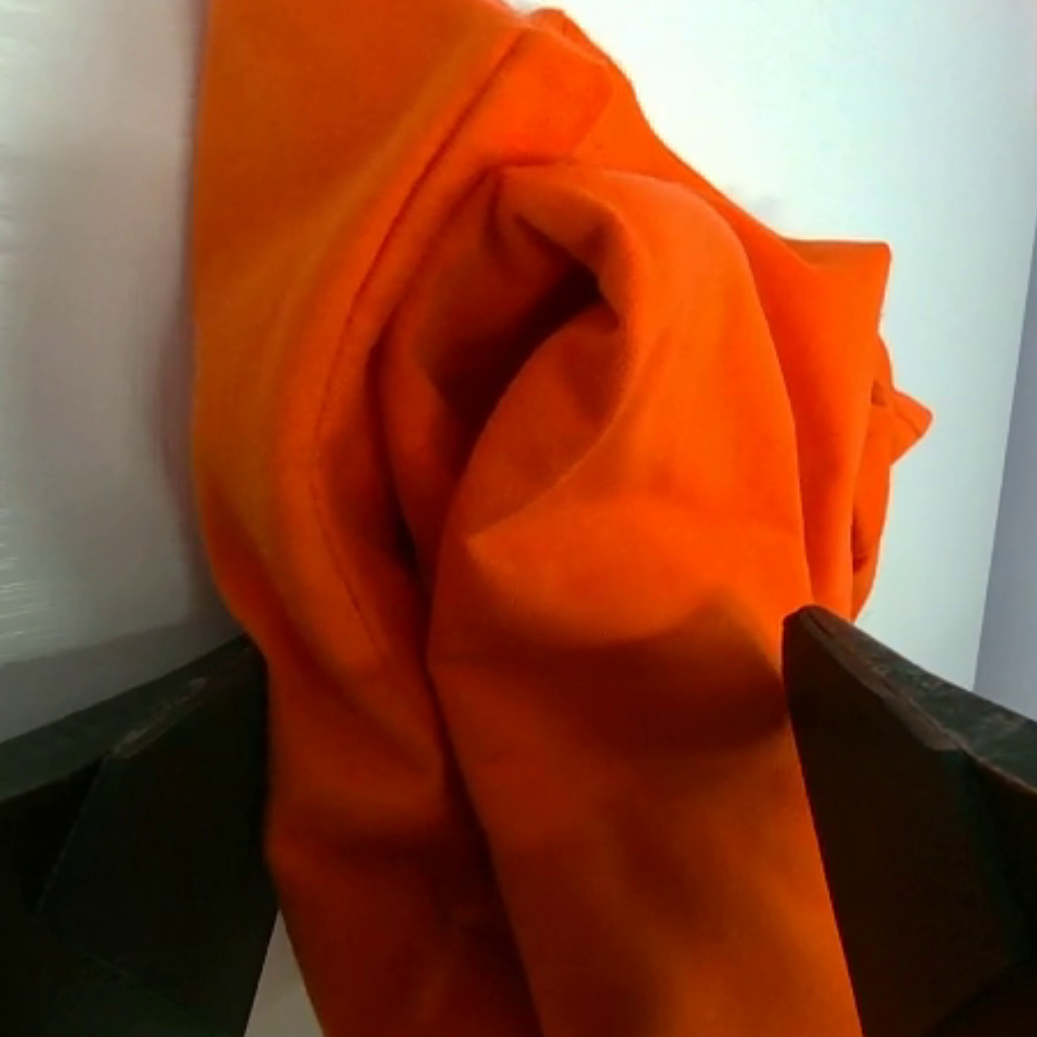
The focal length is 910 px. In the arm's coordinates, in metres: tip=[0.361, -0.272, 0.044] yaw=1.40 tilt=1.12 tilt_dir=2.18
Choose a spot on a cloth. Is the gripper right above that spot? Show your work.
Cloth: at (547, 427)
Spot straight below the gripper: (551, 618)
Offset right in the picture ~ -0.028 m
Offset up in the picture ~ 0.036 m
Picture right, in the arm's axes = (cos(yaw), sin(yaw)) = (cos(1.40), sin(1.40)) = (0.170, 0.985)
Picture up, in the arm's axes = (-sin(yaw), cos(yaw)) = (-0.985, 0.170)
Move = offset right * picture right + offset up * picture up = -0.028 * (0.170, 0.985) + 0.036 * (-0.985, 0.170) = (-0.040, -0.021) m
New position = tip + move = (0.361, -0.272) + (-0.040, -0.021) = (0.321, -0.293) m
Distance to move = sqrt((-0.040)**2 + (-0.021)**2) = 0.045 m
Lined up (within 0.02 m)? 0.045 >= 0.02, so no
